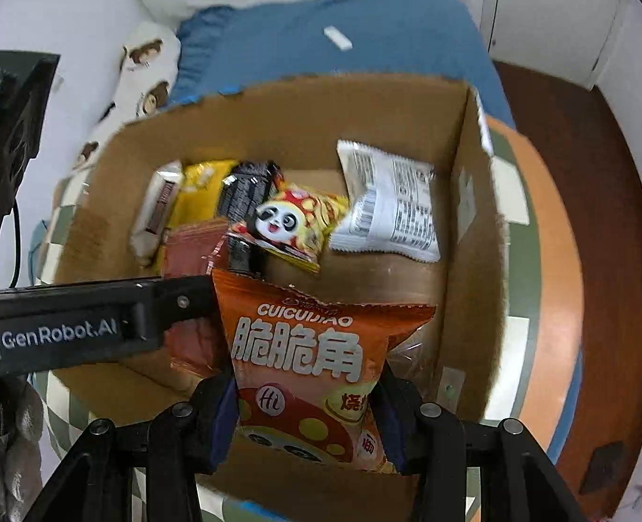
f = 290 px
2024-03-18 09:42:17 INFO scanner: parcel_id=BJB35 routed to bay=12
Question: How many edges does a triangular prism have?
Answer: A triangular prism has nine edges.

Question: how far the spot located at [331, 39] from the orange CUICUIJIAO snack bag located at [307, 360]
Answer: 108.5 cm

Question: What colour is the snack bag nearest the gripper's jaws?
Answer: Orange

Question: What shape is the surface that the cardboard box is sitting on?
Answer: Round

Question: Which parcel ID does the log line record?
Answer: The log line records parcel ID BJB35.

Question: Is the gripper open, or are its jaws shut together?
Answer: Open, around a snack bag

